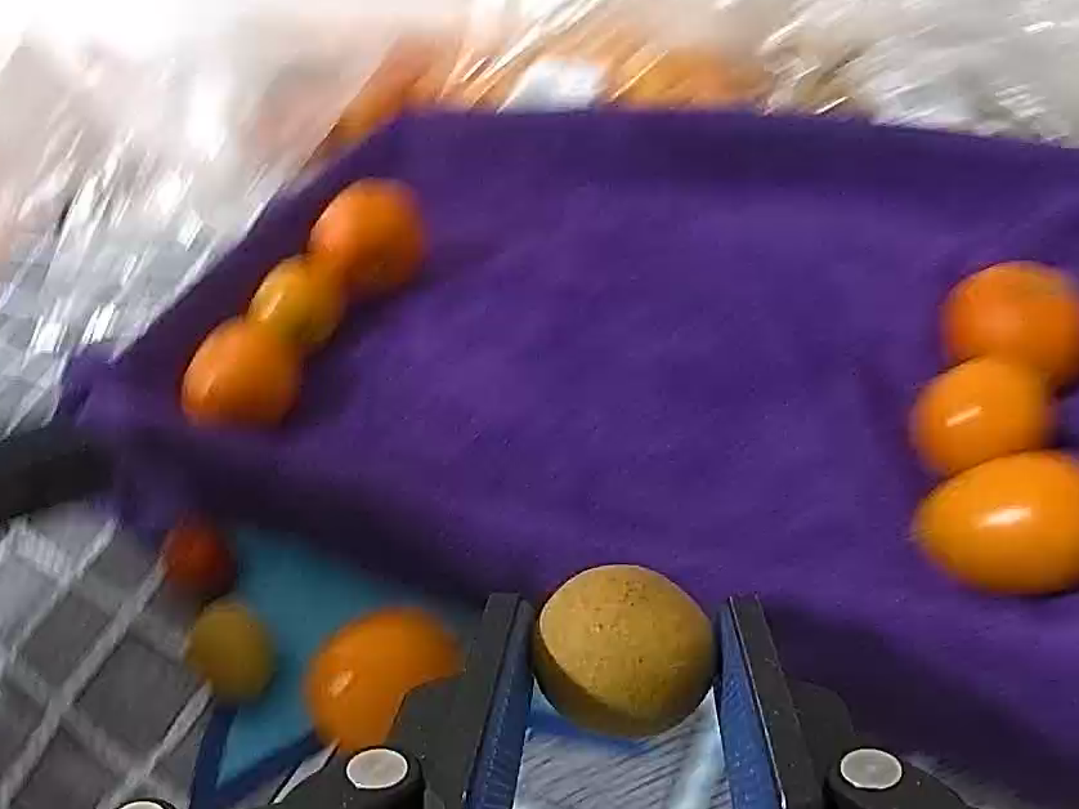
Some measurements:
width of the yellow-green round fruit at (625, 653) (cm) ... 2.5
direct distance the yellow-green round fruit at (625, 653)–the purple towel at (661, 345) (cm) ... 15.7
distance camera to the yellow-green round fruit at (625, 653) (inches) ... 4.1
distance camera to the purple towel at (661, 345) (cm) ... 25.1
